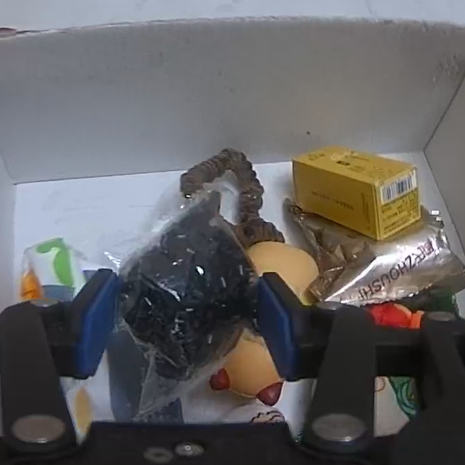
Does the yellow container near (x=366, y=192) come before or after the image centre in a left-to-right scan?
after
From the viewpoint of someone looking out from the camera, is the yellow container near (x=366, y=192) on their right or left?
right
